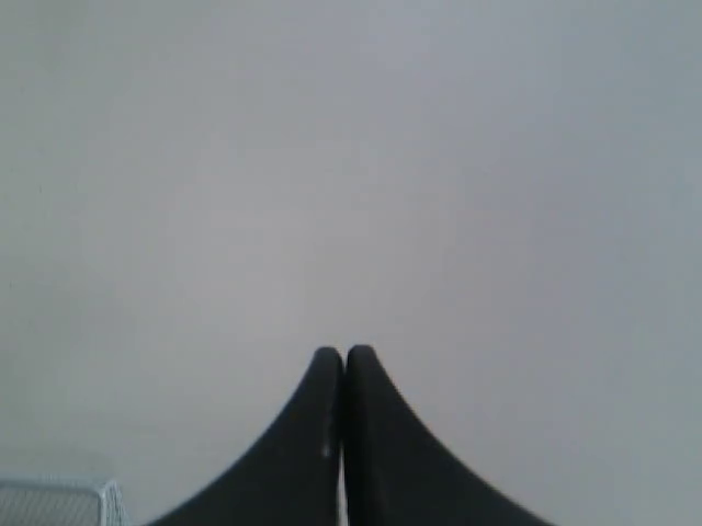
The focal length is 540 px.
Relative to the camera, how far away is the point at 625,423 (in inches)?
25.64

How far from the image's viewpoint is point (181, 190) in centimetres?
62.0

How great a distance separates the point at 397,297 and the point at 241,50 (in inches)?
13.00

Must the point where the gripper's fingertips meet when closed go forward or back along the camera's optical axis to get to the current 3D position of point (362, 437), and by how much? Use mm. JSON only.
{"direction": "back", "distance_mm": 39}

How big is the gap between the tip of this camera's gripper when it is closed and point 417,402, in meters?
0.556

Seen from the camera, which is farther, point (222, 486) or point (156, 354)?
point (156, 354)

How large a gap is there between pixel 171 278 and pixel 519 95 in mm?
448

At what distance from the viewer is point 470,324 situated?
638mm

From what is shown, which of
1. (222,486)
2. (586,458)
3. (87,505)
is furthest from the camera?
(586,458)

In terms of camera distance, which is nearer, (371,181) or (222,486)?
(222,486)

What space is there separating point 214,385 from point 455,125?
1.360 ft

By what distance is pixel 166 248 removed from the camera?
0.626m

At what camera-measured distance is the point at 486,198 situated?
62.2 cm

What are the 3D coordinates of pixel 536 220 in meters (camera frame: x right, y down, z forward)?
(0.216, -0.022, 0.626)

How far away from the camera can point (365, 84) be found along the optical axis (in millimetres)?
607

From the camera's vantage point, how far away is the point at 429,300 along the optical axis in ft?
2.077

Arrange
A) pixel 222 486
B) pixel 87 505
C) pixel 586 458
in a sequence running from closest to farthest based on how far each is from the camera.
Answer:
1. pixel 222 486
2. pixel 87 505
3. pixel 586 458

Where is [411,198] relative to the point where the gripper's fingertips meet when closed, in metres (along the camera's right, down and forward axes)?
(0.072, -0.079, 0.501)

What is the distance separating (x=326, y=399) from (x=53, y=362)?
0.662m

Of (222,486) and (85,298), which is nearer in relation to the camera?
(222,486)

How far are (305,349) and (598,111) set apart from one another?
43.0cm

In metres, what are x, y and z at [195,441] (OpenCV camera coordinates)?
(-0.185, 0.243, 0.657)

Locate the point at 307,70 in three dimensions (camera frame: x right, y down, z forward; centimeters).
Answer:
(-4.7, -18.9, 60.6)

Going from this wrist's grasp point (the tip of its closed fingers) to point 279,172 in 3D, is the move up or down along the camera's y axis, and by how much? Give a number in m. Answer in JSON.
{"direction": "up", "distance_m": 0.109}

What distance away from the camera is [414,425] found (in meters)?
0.085

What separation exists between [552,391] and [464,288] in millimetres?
163

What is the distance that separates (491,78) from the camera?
0.605 metres
